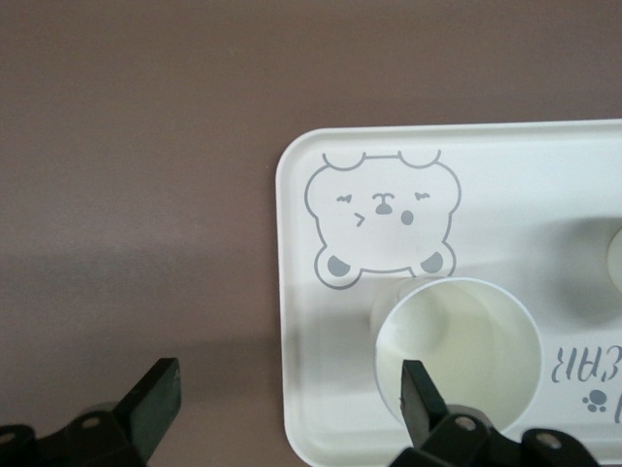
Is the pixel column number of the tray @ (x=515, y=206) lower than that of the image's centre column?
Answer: no
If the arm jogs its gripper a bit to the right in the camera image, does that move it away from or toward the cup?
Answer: toward
